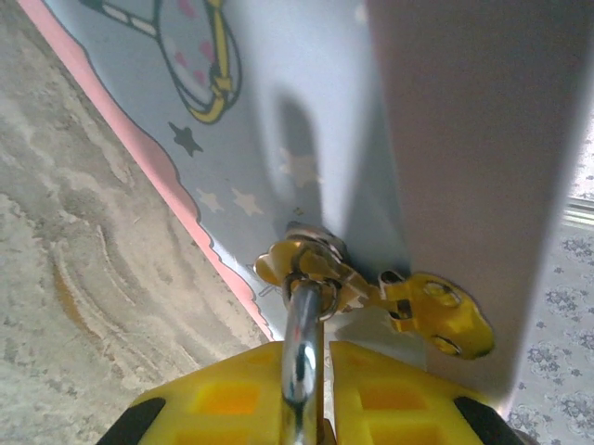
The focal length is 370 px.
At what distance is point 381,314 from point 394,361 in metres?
0.011

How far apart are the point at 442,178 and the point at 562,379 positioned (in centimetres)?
73.1

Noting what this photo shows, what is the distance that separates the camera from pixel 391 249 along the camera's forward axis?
6.2 centimetres

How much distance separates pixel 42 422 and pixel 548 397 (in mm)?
721

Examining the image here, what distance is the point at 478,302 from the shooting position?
0.057m

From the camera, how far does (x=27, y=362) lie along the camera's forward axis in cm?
7.8

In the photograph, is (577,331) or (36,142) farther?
(577,331)

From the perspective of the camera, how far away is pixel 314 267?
7.4cm

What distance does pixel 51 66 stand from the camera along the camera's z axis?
6.8 cm

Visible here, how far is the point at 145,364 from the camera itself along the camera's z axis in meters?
0.102

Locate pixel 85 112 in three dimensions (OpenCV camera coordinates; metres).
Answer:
(-0.045, -0.023, 0.075)

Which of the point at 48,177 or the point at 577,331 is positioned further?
the point at 577,331

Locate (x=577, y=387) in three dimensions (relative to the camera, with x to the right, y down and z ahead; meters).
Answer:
(0.443, 0.265, 0.578)

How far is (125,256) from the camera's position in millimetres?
90

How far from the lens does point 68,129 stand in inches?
2.88

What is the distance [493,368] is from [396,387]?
0.018 metres

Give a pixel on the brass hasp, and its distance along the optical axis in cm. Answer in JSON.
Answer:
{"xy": [407, 301], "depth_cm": 6.6}

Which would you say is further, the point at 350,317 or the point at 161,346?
the point at 161,346
